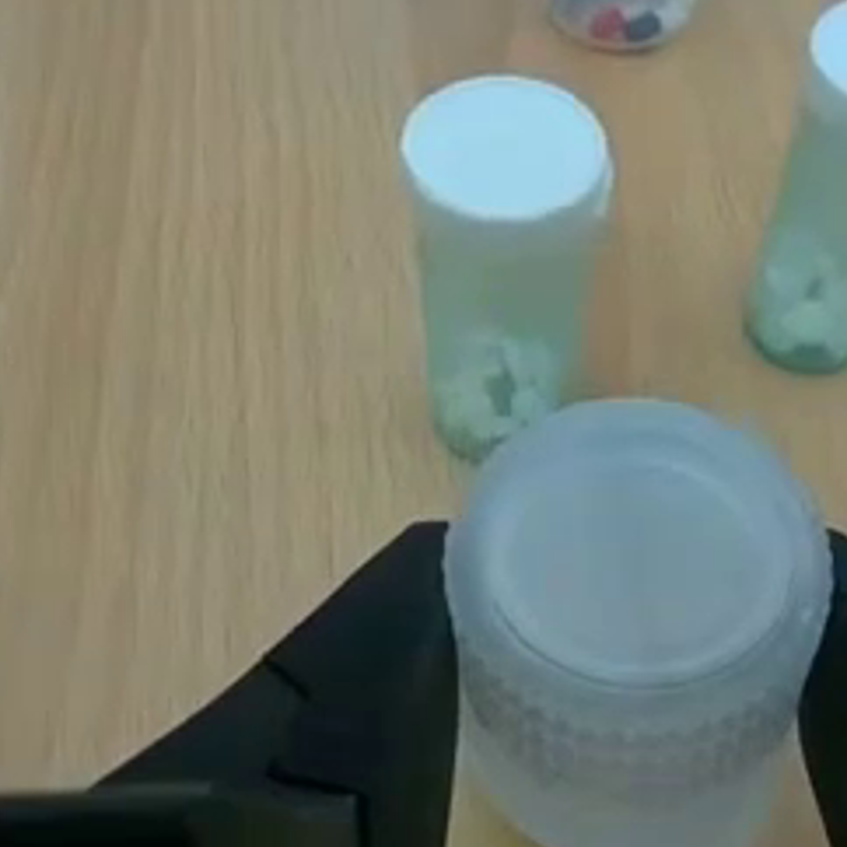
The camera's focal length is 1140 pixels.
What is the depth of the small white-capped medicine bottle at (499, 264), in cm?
16.0
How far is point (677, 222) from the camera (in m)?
0.225
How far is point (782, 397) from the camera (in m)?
0.201
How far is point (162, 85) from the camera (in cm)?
24.2
